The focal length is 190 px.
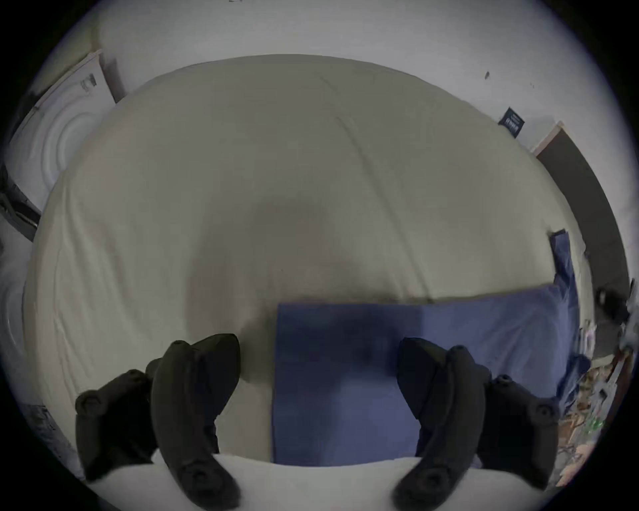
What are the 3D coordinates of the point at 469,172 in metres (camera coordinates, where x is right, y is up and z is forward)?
(0.197, 0.111, 0.183)

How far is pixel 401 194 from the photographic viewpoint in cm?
14.4

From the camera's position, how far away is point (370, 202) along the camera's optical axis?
13.6 centimetres

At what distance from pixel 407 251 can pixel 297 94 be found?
9.92 inches

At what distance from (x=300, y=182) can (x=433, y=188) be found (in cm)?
12.6

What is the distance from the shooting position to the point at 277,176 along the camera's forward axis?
0.448ft

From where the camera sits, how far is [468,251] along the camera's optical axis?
0.134 meters

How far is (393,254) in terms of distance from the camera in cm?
12.3

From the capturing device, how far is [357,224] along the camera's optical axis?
0.128m

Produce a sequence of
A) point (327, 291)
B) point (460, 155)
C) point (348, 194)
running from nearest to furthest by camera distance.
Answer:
1. point (327, 291)
2. point (348, 194)
3. point (460, 155)

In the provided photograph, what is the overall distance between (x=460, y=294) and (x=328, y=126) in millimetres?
202

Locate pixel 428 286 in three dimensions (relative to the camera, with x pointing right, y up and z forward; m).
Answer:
(0.076, -0.021, 0.117)

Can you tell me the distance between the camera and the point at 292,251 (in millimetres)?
116

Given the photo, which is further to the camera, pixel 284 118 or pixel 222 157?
pixel 284 118

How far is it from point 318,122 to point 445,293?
0.203 meters

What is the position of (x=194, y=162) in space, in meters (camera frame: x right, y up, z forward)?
(-0.120, 0.090, 0.140)

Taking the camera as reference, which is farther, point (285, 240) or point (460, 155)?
point (460, 155)

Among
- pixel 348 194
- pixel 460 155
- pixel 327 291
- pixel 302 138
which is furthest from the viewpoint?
pixel 460 155

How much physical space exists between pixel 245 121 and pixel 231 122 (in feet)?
0.054

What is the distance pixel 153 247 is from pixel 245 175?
96mm

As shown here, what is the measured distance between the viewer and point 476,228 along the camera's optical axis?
0.146m

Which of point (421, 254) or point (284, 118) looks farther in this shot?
point (284, 118)

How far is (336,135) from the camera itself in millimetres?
165
